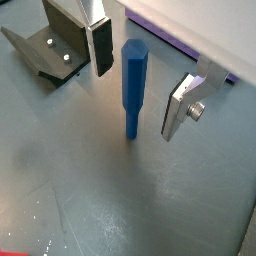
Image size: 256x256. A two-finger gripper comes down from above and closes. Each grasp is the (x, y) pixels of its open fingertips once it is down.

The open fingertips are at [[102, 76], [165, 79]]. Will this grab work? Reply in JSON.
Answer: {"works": true}

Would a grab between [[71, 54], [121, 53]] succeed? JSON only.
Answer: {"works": false, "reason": "misses"}

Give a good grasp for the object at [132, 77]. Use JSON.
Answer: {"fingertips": [[110, 83], [157, 86]]}

